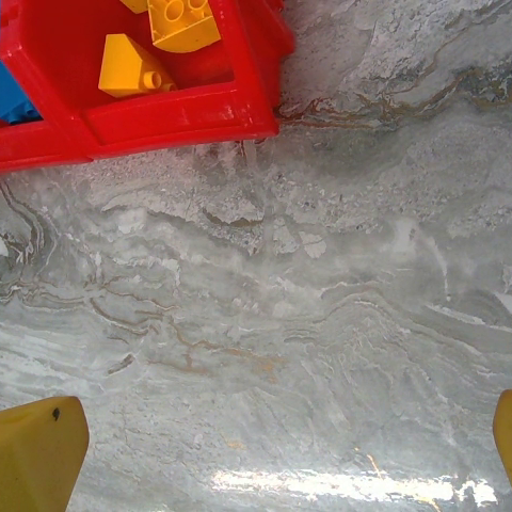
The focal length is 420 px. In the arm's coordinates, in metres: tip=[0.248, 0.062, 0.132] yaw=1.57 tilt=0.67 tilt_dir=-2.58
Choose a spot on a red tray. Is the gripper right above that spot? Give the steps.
Red tray: pixel (51, 42)
Where the gripper would land: (386, 352)
Error right in the picture: about -0.145 m
Error up in the picture: about 0.158 m
Picture right, in the arm's axes = (cos(yaw), sin(yaw)) = (cos(1.57), sin(1.57)) = (0.001, 1.000)
Picture up, in the arm's axes = (-sin(yaw), cos(yaw)) = (-1.000, 0.001)
Move = error right * picture right + error up * picture up = -0.145 * (0.001, 1.000) + 0.158 * (-1.000, 0.001) = (-0.158, -0.145) m
Goal = tip + move = (0.248, 0.062) + (-0.158, -0.145) = (0.090, -0.083) m
Distance to move = sqrt((-0.158)^2 + (-0.145)^2) = 0.214 m
Lined up (within 0.02 m)? 0.214 >= 0.02, so no
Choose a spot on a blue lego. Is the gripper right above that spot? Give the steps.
Blue lego: pixel (15, 109)
Where the gripper would land: (386, 352)
Error right in the picture: about -0.222 m
Error up in the picture: about 0.154 m
Picture right, in the arm's axes = (cos(yaw), sin(yaw)) = (cos(1.57), sin(1.57)) = (0.001, 1.000)
Picture up, in the arm's axes = (-sin(yaw), cos(yaw)) = (-1.000, 0.001)
Move = error right * picture right + error up * picture up = -0.222 * (0.001, 1.000) + 0.154 * (-1.000, 0.001) = (-0.154, -0.222) m
Goal = tip + move = (0.248, 0.062) + (-0.154, -0.222) = (0.094, -0.160) m
Distance to move = sqrt((-0.154)^2 + (-0.222)^2) = 0.270 m
Lined up (within 0.02 m)? 0.270 >= 0.02, so no
